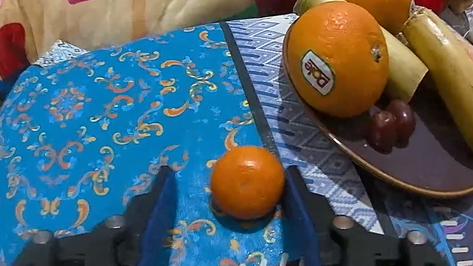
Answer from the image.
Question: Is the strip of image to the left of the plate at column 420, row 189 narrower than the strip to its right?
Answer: No.

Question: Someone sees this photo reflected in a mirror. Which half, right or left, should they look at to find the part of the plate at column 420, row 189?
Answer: Left.

